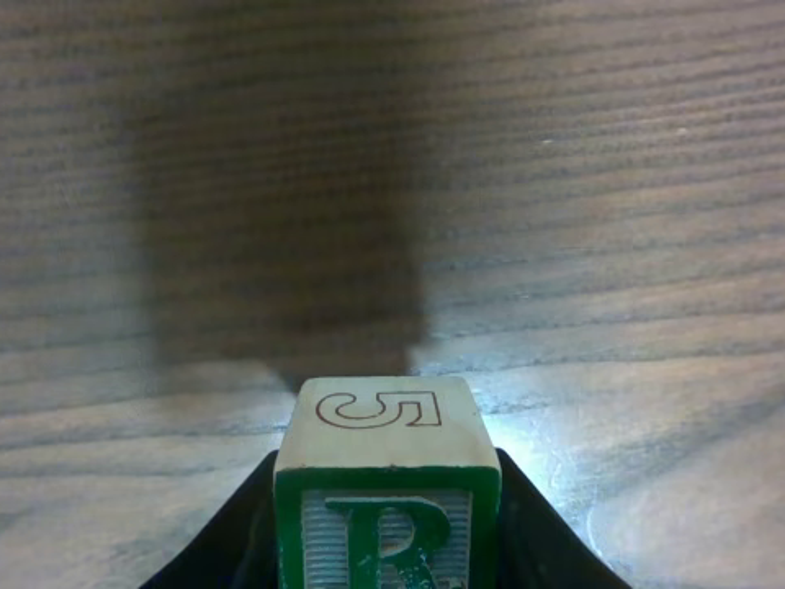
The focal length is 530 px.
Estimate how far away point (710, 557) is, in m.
0.14
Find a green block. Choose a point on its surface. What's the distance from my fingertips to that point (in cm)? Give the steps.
Where the fingertips would meet: at (369, 483), depth ≈ 9.5 cm
Green block: at (388, 476), depth ≈ 6.7 cm
Forward = object depth − fingertip depth = 6.7 − 9.5 = -2.8 cm
Right of the fingertips ≈ 0.3 cm
Down from the fingertips ≈ -1.1 cm
Straight-line distance = √(forward² + right² + down²) = √((-2.8)² + 0.3² + (-1.1)²) = 3.0 cm
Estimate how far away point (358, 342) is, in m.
0.12
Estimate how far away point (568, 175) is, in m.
0.12
